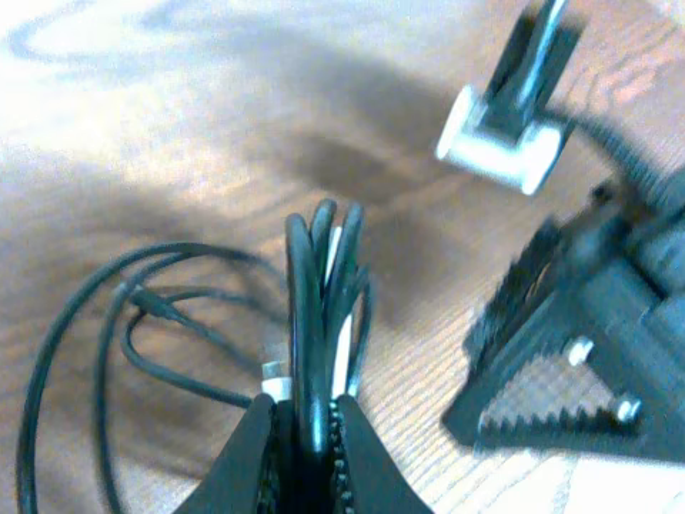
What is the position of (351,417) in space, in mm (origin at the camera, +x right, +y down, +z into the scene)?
(1, 28, 82)

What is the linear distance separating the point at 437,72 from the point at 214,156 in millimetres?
251

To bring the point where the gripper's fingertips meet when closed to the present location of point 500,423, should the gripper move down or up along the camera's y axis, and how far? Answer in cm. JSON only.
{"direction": "down", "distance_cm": 2.3}

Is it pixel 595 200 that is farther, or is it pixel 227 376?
pixel 227 376

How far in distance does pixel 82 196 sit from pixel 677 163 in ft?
1.861

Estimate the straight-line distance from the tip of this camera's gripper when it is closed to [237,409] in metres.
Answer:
0.163

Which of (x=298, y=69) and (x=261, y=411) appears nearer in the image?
(x=261, y=411)

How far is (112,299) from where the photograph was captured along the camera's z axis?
247mm

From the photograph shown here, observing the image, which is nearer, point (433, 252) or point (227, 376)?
point (227, 376)

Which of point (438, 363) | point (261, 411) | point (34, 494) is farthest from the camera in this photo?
point (438, 363)

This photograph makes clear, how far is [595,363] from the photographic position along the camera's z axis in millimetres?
138

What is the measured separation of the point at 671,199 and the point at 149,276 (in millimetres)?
240

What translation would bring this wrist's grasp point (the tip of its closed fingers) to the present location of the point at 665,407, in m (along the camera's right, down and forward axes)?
(0.094, 0.006, 0.034)

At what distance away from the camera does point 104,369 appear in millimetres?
229

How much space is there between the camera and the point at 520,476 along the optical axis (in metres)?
0.281

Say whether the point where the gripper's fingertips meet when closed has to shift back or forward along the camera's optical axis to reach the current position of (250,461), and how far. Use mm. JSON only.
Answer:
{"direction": "back", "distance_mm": 29}

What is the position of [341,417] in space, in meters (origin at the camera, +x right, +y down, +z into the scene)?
(0.000, 0.028, 0.082)

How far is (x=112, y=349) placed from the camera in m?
0.235

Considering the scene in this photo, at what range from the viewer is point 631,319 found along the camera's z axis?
0.416ft

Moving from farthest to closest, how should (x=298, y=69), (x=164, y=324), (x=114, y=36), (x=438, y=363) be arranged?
(x=298, y=69), (x=114, y=36), (x=438, y=363), (x=164, y=324)

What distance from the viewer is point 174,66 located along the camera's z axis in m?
0.346

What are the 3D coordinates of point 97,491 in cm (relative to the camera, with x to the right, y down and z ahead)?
(-11.3, 10.9, 20.4)

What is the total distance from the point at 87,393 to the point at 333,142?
0.798 ft

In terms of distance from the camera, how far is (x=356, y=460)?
68mm

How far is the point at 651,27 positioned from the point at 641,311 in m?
0.721

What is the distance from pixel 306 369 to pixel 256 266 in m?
0.208

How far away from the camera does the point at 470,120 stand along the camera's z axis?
17.0 cm
